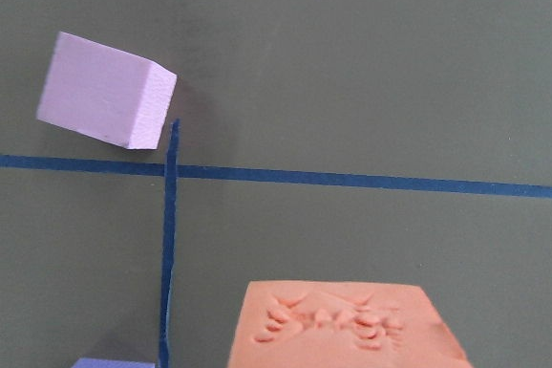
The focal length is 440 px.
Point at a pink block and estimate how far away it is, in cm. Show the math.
Pixel: (105, 93)
Edges: (92, 137), (120, 50)
Span in the image = sqrt((120 - 92)^2 + (137 - 50)^2) = 91 px
Real span: about 5.9 cm
Depth = focal length * real span / span in the image = 440 * 5.9 / 91 = 28.5 cm
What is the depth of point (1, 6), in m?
0.34
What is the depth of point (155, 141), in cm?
34.2
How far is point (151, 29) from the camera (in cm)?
34.8
